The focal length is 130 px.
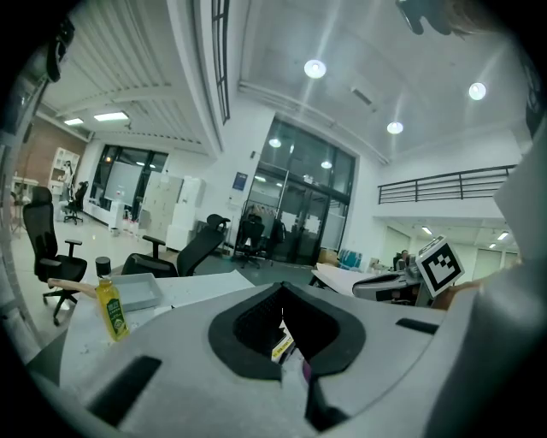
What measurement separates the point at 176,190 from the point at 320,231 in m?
4.173

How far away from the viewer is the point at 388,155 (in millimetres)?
4162

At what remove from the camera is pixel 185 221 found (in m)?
2.446

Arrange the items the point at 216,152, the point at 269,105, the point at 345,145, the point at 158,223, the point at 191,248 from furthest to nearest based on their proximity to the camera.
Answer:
1. the point at 345,145
2. the point at 269,105
3. the point at 216,152
4. the point at 158,223
5. the point at 191,248

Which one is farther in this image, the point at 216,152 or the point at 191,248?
the point at 216,152

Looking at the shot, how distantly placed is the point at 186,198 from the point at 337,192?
452.4cm

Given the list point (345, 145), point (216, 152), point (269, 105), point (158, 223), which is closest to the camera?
point (158, 223)

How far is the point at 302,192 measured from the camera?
394.8cm

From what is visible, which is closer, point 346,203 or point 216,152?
point 216,152

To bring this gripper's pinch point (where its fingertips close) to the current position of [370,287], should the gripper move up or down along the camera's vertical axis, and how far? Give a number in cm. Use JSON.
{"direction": "down", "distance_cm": 6.5}

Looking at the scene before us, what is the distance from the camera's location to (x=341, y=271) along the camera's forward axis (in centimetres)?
136.3

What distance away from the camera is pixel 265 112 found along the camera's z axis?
332.7cm

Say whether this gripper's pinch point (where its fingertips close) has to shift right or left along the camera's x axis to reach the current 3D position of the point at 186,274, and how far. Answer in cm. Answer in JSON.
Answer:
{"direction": "left", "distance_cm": 76.5}

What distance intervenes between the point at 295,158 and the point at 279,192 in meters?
1.247

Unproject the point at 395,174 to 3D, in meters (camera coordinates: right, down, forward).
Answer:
(4.693, -1.838, 4.031)

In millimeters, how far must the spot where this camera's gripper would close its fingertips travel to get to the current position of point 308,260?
4230

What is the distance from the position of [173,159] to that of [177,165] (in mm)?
235

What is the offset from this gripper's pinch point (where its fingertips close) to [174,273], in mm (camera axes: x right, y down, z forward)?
(-1023, 472, 899)

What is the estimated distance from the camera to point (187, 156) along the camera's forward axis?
276.5 cm

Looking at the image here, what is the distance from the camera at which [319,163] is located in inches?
163.27

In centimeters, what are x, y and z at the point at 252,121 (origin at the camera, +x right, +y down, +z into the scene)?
(-77.6, -289.1, 322.5)

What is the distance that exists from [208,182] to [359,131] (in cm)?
519.0

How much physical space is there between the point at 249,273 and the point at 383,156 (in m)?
6.304

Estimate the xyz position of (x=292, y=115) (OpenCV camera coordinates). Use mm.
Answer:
(439, -3364, 3494)

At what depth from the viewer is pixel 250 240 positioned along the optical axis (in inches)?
106.76

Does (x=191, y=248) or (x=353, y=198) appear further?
(x=353, y=198)

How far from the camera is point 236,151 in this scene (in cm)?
313.5
